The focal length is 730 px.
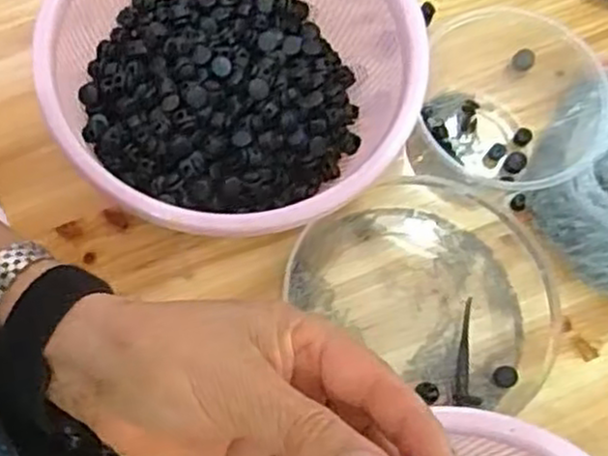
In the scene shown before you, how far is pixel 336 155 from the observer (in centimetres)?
61.4

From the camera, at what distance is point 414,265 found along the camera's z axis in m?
0.615

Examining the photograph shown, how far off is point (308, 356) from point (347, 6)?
19.40 inches

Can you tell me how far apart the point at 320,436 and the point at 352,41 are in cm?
50.1

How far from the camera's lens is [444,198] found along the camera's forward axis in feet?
2.082

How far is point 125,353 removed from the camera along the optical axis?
25.0 centimetres

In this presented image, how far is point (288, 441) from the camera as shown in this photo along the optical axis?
237 millimetres

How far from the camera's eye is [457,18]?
694 millimetres

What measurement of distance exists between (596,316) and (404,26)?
0.276 meters

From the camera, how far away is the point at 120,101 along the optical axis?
1.927ft

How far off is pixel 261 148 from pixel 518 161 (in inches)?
8.88

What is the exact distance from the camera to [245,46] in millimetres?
624

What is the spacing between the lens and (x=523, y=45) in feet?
2.293

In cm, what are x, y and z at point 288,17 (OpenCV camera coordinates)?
(-1.7, -17.4, 64.5)

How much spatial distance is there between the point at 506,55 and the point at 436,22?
0.067 meters

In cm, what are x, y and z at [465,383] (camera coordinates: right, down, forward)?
(12.1, 12.1, 57.6)

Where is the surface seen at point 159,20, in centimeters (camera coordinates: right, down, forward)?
(-12.3, -17.0, 61.8)
